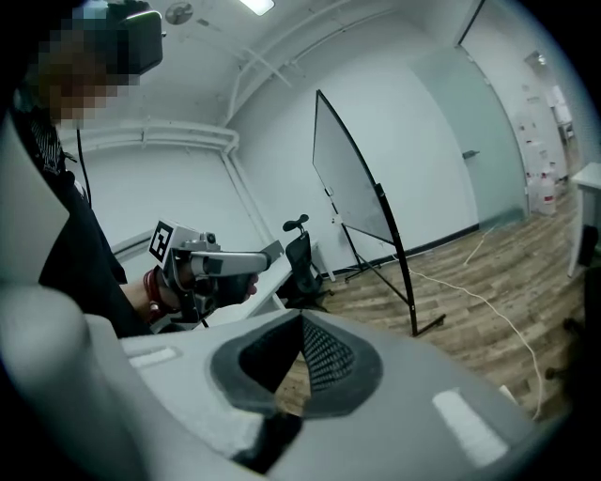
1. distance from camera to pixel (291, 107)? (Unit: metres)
1.921 metres
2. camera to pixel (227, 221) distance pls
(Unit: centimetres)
212.5 centimetres
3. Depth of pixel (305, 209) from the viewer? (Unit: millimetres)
2537 millimetres
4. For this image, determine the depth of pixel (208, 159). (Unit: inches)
81.5 inches
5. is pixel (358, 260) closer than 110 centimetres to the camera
No
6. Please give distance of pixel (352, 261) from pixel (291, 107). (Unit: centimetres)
299.5 centimetres
